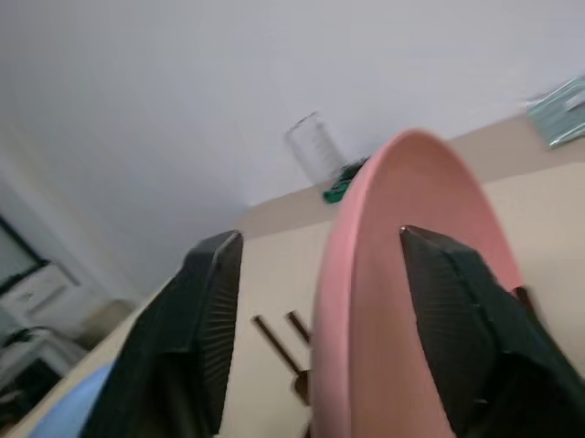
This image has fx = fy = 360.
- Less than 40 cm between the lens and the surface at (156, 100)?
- No.
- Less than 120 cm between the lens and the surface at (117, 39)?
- Yes.
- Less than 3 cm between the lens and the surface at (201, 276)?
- No.
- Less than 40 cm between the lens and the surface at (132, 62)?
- No.
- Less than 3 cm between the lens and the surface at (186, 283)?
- No.
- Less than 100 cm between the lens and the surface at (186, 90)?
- Yes.
